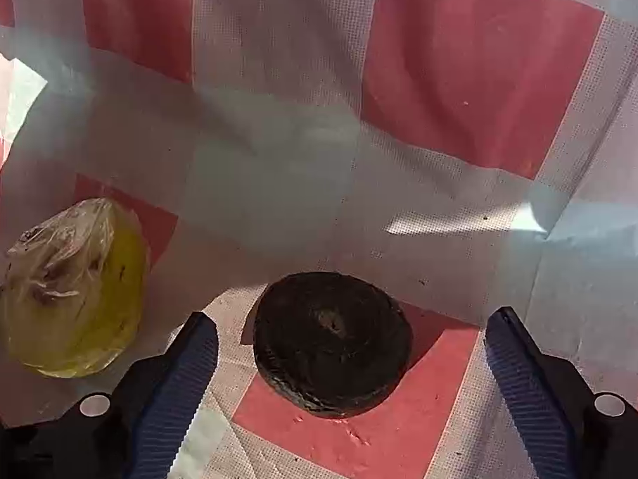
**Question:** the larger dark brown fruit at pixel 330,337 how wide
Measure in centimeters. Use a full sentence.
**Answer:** A grasp on the larger dark brown fruit at pixel 330,337 requires a jaw opening of about 4 cm.

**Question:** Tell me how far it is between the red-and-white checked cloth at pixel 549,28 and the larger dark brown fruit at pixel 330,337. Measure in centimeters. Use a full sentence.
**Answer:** Measured point to point, the red-and-white checked cloth at pixel 549,28 and the larger dark brown fruit at pixel 330,337 are 9 cm apart.

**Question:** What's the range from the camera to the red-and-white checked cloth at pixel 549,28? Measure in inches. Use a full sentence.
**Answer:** The red-and-white checked cloth at pixel 549,28 is at a depth of 3 in.

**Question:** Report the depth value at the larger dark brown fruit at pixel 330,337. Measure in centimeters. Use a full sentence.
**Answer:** The larger dark brown fruit at pixel 330,337 is at a depth of 10 cm.

